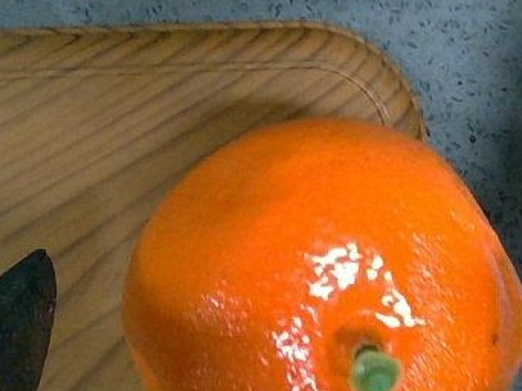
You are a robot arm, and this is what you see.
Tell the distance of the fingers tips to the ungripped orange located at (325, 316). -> 12 mm.
